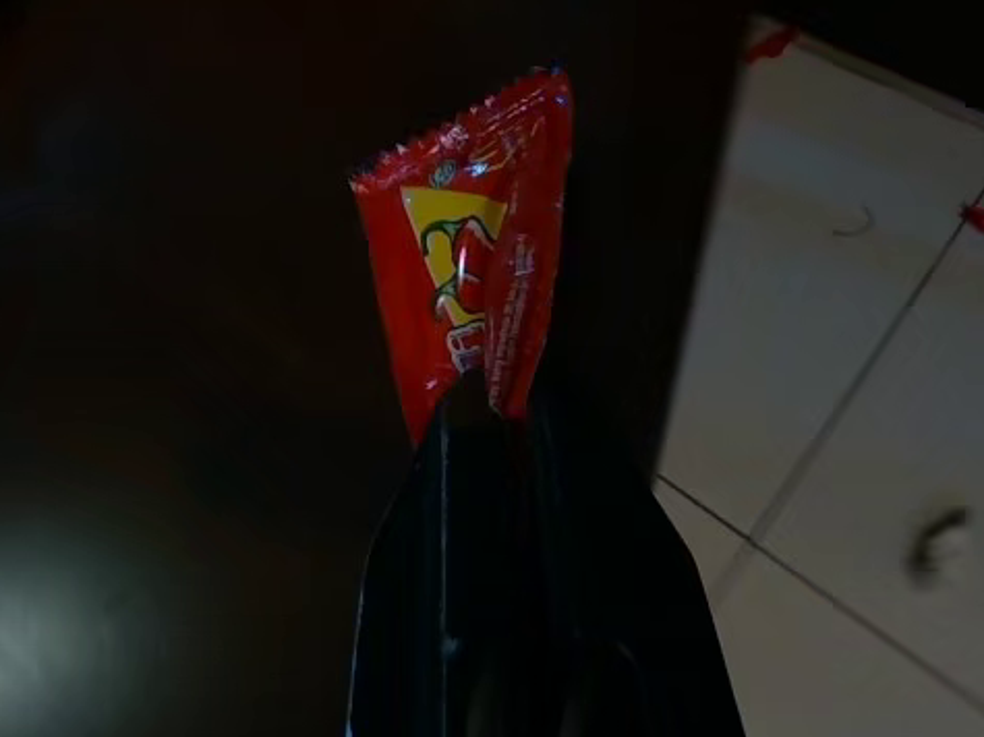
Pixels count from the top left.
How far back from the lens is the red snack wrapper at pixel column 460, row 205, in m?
0.110 m
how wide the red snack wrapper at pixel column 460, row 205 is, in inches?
1.0 in
